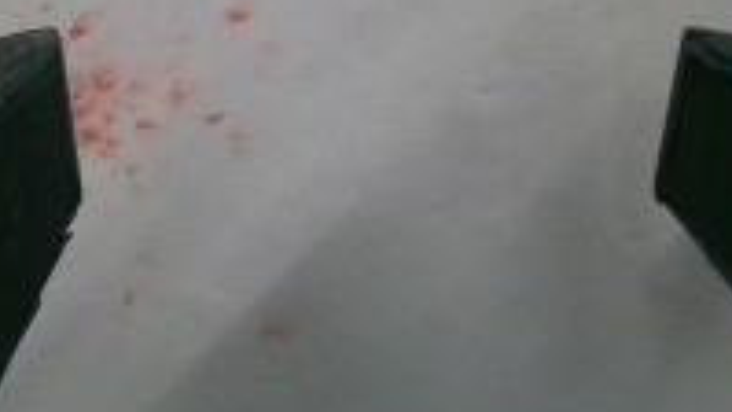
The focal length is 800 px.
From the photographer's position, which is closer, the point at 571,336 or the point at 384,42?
the point at 571,336

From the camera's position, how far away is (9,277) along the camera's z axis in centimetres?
8.4

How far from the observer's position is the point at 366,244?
12.0 cm

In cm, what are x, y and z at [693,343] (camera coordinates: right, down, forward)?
(4.2, 1.7, 10.6)

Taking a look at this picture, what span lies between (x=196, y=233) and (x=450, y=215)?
0.040m

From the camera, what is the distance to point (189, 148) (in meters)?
0.133

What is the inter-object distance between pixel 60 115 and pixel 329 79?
0.048 meters

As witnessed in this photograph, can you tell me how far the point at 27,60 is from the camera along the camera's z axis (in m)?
0.091

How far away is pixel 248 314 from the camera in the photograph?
0.120m

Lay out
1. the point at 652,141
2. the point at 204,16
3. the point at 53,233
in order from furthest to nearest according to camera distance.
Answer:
the point at 204,16
the point at 652,141
the point at 53,233

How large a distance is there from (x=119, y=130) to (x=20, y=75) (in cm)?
5.0

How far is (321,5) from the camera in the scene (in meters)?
0.139

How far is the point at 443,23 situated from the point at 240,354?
0.203 feet

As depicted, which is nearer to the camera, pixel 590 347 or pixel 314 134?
pixel 590 347

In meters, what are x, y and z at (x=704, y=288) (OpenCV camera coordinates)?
(0.044, 0.011, 0.108)

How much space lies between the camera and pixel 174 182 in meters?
0.131

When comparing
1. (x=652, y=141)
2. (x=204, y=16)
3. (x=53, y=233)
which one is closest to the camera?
(x=53, y=233)

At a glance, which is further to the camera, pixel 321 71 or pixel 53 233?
pixel 321 71

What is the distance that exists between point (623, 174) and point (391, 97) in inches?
1.47

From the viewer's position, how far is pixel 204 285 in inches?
4.85

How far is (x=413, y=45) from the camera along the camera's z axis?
13.1 cm

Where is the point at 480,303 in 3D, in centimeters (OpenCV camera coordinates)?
(1.6, 1.3, 11.3)
